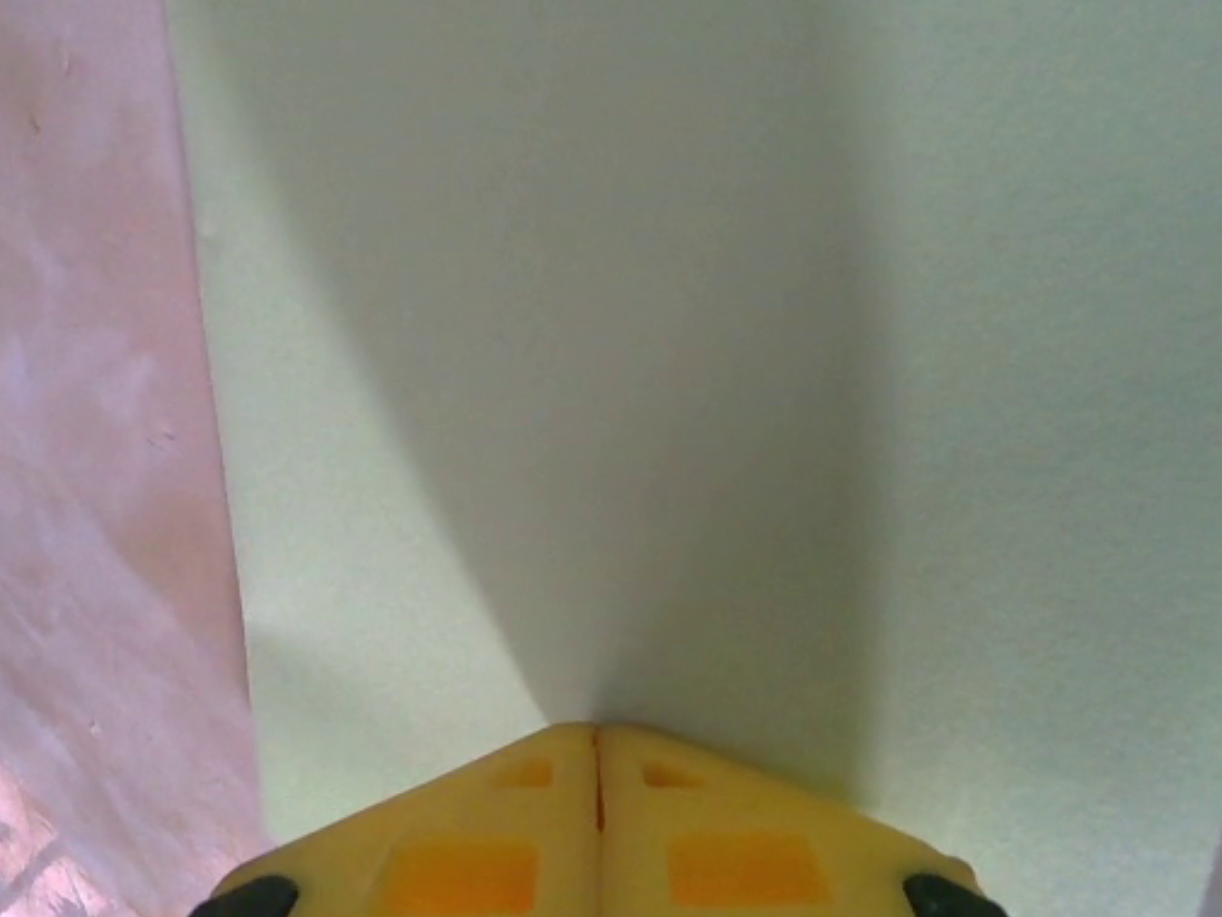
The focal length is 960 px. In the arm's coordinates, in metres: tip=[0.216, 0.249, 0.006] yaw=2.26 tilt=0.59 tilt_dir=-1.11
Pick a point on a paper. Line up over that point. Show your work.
Paper: at (833, 262)
Spot straight below the gripper: (601, 771)
Error right in the image ≈ 0.019 m
Error up in the image ≈ 0.052 m
Image right, in the arm's axes = (cos(yaw), sin(yaw)) = (cos(2.26), sin(2.26)) = (-0.636, 0.772)
Image up, in the arm's axes = (-sin(yaw), cos(yaw)) = (-0.772, -0.636)
Move = error right × image right + error up × image up = 0.019 × (-0.636, 0.772) + 0.052 × (-0.772, -0.636) = (-0.052, -0.018) m
New position = tip + move = (0.216, 0.249) + (-0.052, -0.018) = (0.164, 0.231) m
Length of the move = √((-0.052)² + (-0.018)²) = 0.055 m
Lined up before the move (within 0.02 m)? 0.055 ≥ 0.02, so no
